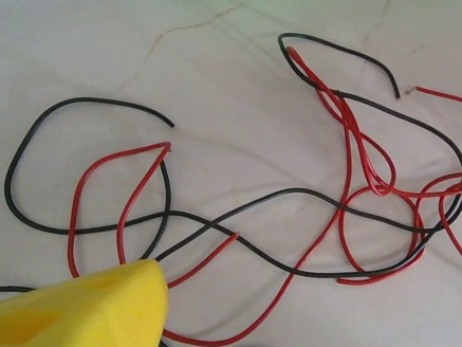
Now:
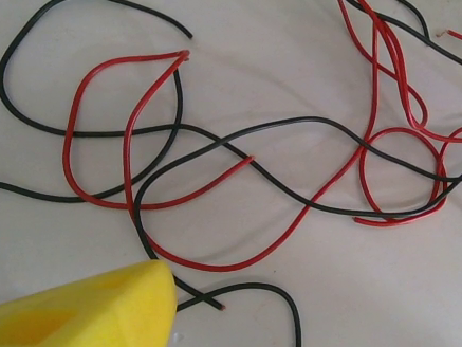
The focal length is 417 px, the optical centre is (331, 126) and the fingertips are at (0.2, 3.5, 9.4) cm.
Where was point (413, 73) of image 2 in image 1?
[381, 134]
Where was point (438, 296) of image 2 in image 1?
[423, 345]
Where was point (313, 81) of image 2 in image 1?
[289, 151]
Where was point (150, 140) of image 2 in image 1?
[144, 229]
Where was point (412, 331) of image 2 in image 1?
out of view
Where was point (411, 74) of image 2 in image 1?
[378, 136]
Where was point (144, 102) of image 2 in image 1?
[136, 194]
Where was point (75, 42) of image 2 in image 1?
[70, 146]
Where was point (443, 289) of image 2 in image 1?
[428, 337]
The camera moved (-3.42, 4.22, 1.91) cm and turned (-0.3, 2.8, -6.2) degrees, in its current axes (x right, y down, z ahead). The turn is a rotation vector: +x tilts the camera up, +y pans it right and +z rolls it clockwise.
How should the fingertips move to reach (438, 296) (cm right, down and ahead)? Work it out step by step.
Same point in image 1: (423, 345)
Lens distortion: small
Corrected for the turn = (423, 345) rotated by (0.3, -2.8, 6.2) degrees = (378, 348)
Shift in x = 378 - 438 = -60 px
Pixels from centre = 378 - 331 = 47 px
Depth = (focal length * move right - pixels from centre * move ahead) / shift = (417 * (-3.42) - 47 * 1.91) / (-60) = (-1426.14 - 89.77) / (-60) = -1515.91 / (-60) = 25.3 cm
Right of the camera = (x - centre x) * depth / focal length = (438 - 331) * 25.3 / 417 = 6.5 cm
Down from the camera = (y - centre y) * depth / focal length = (296 - 126) * 25.3 / 417 = 10.3 cm
Offset = (right, down, depth) - fingertips = (6.5, 10.3, 25.3) - (0.2, 3.5, 9.4) = (6.3, 6.8, 15.9) cm
Would the fingertips close on that exact spot? no
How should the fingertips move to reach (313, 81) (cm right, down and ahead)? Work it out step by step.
Same point in image 1: (289, 151)
Lens distortion: small
Corrected for the turn = (289, 151) rotated by (0.3, -2.8, 6.2) degrees = (266, 143)
Shift in y = 143 - 81 = 62 px
Pixels from centre = 143 - 126 = 17 px
Depth = (focal length * move down - pixels from centre * move ahead) / shift = (417 * 4.22 - 17 * 1.91) / 62 = (1759.74 - 32.47) / 62 = 1727.27 / 62 = 27.9 cm
Right of the camera = (x - centre x) * depth / focal length = (313 - 331) * 27.9 / 417 = -1.2 cm
Down from the camera = (y - centre y) * depth / focal length = (81 - 126) * 27.9 / 417 = -3.0 cm
Offset = (right, down, depth) - fingertips = (-1.2, -3.0, 27.9) - (0.2, 3.5, 9.4) = (-1.4, -6.5, 18.5) cm
Would the fingertips close on that exact spot? no
